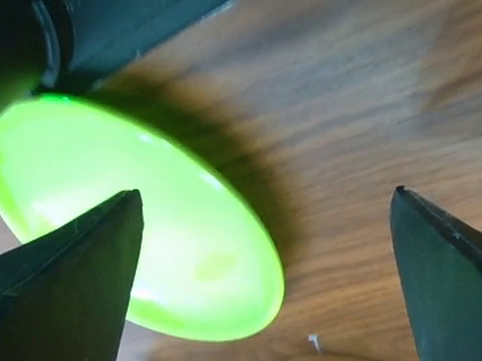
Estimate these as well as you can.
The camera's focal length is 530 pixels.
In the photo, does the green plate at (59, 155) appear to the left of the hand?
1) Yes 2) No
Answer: 1
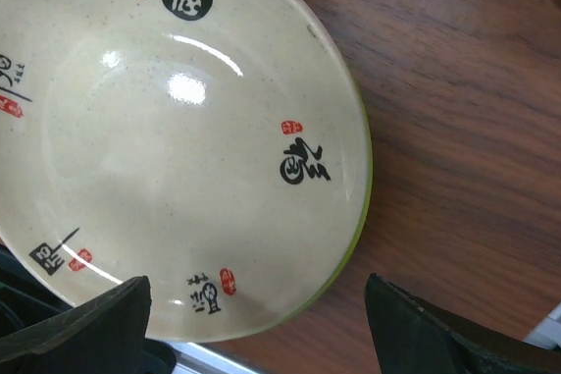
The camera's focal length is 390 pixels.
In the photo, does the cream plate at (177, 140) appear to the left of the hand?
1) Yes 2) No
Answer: 1
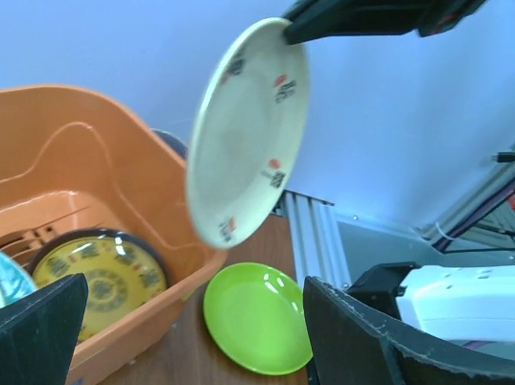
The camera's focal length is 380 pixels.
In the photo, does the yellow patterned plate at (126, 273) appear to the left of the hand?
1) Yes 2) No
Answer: 1
